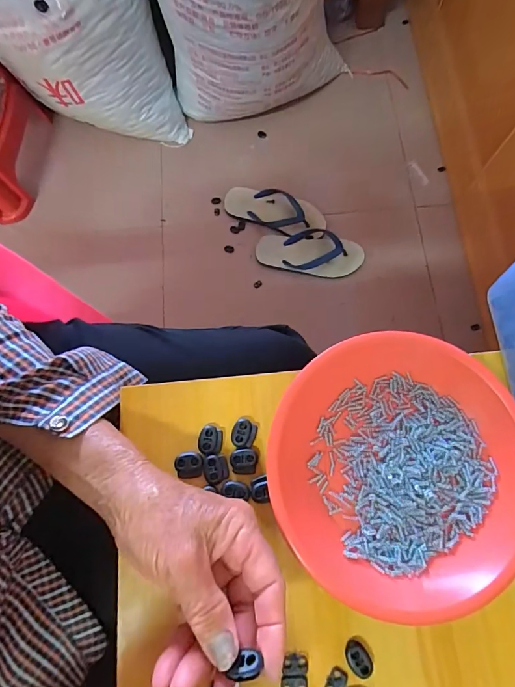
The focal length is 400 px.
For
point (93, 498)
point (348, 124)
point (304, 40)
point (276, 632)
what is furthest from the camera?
point (348, 124)

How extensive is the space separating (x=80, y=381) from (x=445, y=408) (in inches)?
11.57

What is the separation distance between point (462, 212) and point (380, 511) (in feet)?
2.42

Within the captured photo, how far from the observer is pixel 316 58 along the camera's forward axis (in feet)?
2.78

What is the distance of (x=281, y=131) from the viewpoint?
956mm

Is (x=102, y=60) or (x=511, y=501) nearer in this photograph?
(x=511, y=501)

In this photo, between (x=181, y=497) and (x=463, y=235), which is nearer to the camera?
(x=181, y=497)

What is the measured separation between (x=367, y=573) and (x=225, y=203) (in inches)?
31.48

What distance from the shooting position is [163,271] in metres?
0.89

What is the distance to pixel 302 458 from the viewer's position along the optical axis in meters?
0.31

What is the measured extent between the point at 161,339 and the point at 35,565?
0.747 feet

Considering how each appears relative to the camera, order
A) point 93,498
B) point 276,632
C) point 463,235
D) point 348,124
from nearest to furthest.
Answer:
point 276,632 < point 93,498 < point 463,235 < point 348,124

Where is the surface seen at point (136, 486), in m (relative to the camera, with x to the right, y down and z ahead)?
(-0.078, 0.092, 0.271)

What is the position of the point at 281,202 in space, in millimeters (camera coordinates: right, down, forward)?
(57, -323, 884)

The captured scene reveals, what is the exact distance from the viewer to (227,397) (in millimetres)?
334

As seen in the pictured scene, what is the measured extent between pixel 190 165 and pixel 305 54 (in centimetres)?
35.9

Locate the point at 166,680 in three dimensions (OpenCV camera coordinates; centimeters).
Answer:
(-5.0, 18.7, 23.6)

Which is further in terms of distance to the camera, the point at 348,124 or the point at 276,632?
the point at 348,124

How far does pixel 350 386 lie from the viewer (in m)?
0.33

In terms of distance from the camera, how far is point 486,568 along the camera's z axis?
10.99 inches

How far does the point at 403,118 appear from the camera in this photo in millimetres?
943

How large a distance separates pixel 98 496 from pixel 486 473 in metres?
0.28

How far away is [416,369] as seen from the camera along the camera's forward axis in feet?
1.06
